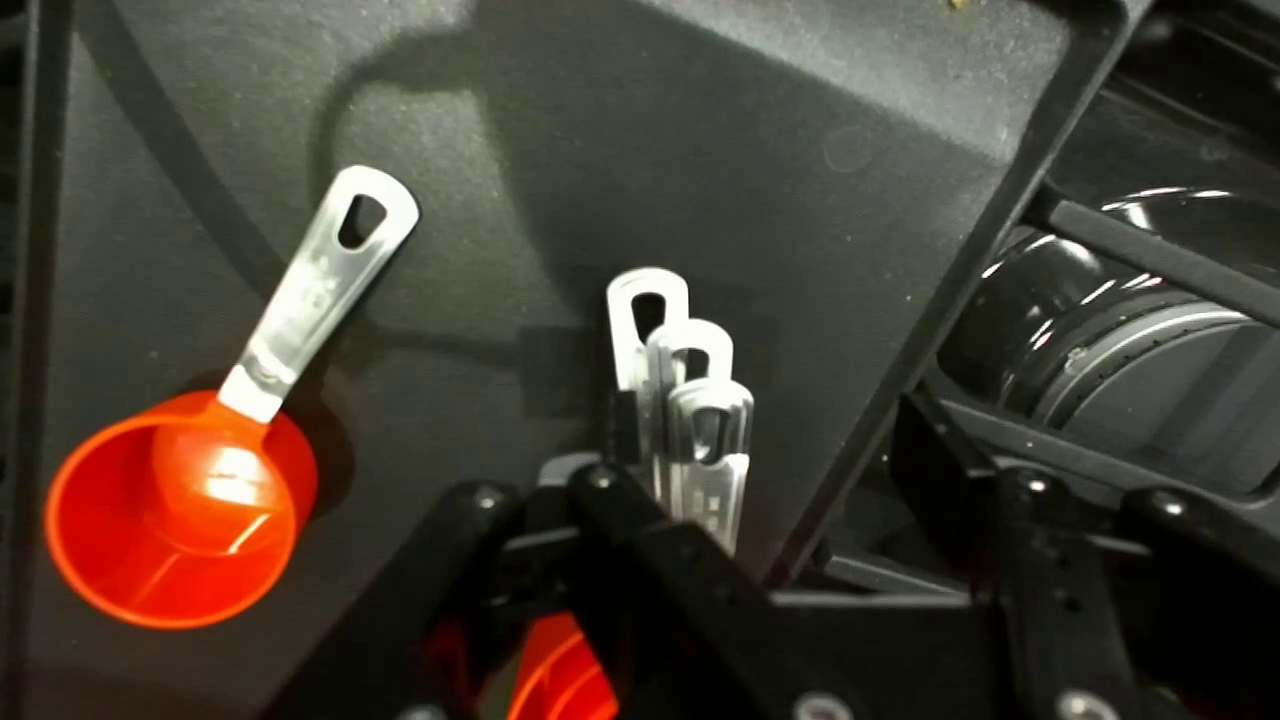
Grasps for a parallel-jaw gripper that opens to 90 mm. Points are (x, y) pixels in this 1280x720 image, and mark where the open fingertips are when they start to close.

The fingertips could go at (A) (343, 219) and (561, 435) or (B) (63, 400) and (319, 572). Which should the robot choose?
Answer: B

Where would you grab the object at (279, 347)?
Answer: [[75, 361], [381, 516]]

